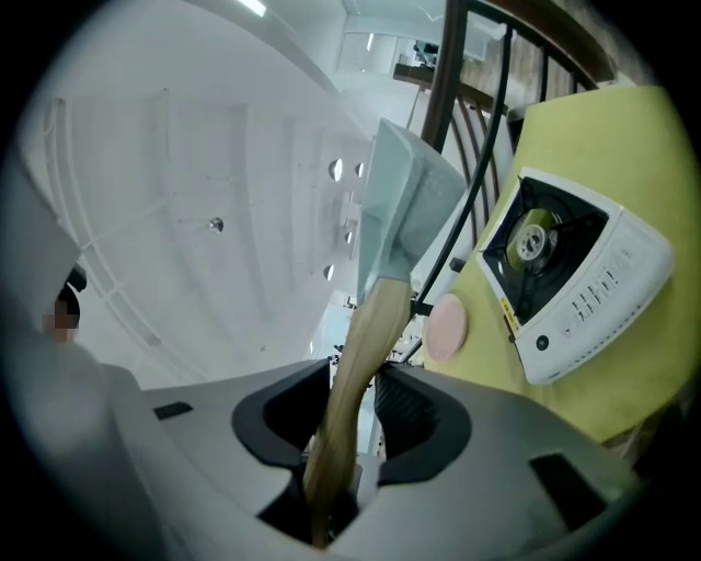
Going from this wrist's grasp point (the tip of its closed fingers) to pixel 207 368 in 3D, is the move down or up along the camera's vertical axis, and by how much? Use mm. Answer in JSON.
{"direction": "down", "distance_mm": 1943}

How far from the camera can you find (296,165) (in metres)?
3.970

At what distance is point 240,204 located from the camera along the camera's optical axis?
2.791 metres

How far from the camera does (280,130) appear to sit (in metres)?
2.953

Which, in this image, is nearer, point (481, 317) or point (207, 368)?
point (481, 317)

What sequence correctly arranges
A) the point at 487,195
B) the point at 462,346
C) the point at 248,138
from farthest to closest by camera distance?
the point at 248,138, the point at 487,195, the point at 462,346

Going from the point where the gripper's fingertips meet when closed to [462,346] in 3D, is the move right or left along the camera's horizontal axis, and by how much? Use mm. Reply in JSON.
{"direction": "right", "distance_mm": 375}

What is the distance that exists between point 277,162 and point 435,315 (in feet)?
14.640

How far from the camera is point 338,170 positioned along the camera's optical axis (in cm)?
374.9

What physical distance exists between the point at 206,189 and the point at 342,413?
336.5 centimetres

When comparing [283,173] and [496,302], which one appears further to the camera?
[283,173]

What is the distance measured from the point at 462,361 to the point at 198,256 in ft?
11.470

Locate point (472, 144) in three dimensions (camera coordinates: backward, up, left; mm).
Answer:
(-1240, 1416, -1305)

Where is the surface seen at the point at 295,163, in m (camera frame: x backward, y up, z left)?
(-3.884, 3.069, 1.526)

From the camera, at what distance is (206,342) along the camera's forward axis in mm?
2590

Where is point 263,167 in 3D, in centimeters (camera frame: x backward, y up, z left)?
(-297.7, 238.2, 191.5)

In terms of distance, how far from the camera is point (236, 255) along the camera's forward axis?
119.97 inches

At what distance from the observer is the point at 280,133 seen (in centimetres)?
298.5

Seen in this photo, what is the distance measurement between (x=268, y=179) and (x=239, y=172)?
86.9 centimetres

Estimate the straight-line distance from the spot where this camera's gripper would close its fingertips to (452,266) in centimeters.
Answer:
249.0

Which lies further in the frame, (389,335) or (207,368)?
(207,368)

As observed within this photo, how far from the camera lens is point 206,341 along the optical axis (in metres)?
2.593

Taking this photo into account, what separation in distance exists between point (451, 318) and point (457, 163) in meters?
1.931

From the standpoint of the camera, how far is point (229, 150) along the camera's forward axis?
2081 mm

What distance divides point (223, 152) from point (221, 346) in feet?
12.897

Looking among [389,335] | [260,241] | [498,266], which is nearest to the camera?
[389,335]

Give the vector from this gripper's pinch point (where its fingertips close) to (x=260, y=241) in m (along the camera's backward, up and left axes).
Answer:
(-3.513, 0.875, 2.167)
